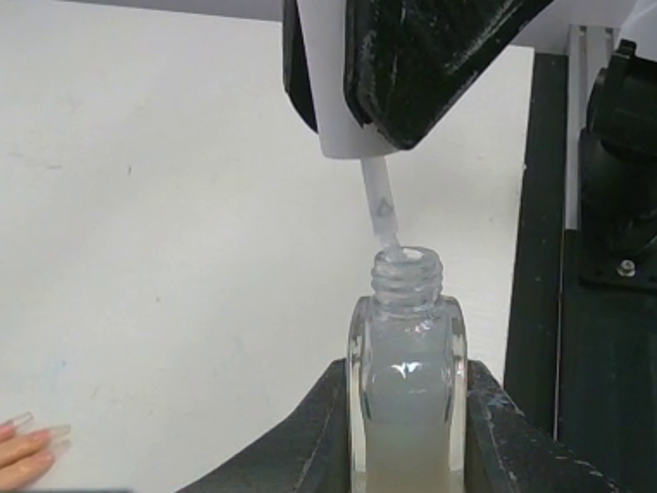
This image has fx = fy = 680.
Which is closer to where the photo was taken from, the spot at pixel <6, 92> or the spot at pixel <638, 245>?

The closer one is the spot at pixel <638, 245>.

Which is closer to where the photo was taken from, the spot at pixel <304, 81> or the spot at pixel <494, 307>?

The closer one is the spot at pixel <304, 81>.

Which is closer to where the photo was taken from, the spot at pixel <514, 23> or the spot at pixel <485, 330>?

The closer one is the spot at pixel <514, 23>.

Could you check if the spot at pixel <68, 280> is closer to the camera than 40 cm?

No

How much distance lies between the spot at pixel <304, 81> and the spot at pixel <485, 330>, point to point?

Straight line: 38.9 cm.

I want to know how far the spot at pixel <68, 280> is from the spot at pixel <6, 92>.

Close to 28.8 cm.

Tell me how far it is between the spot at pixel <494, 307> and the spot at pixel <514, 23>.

About 40.8 cm.

